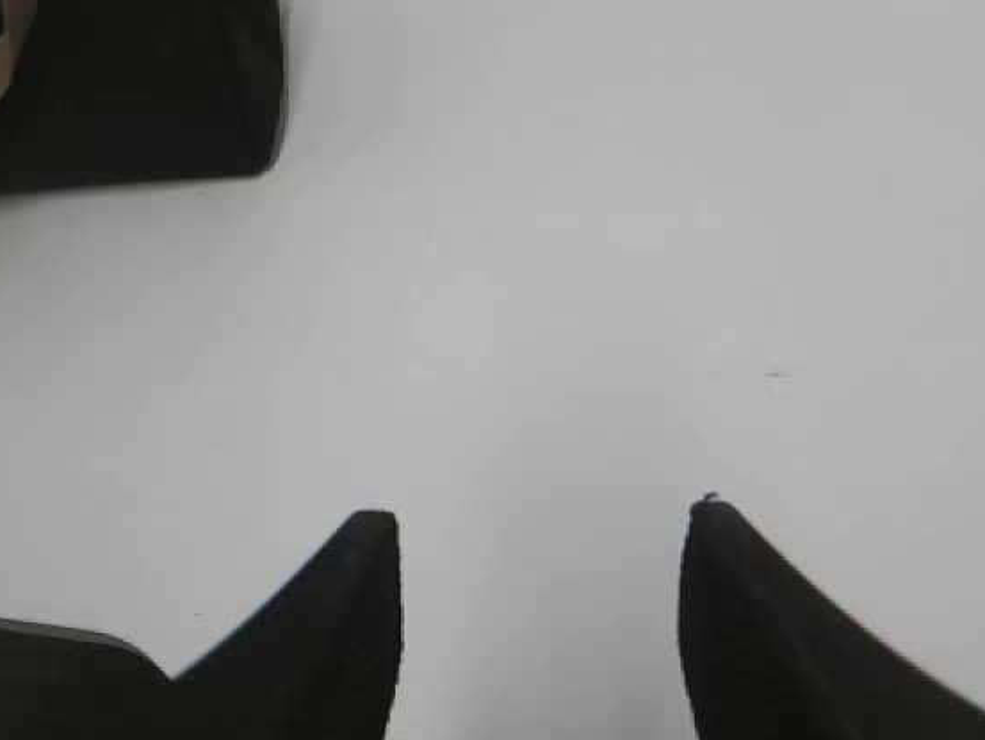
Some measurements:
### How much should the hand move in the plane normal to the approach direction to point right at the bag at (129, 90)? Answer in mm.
178 millimetres to the left; 35 millimetres up

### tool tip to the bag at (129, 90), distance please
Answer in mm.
364 millimetres

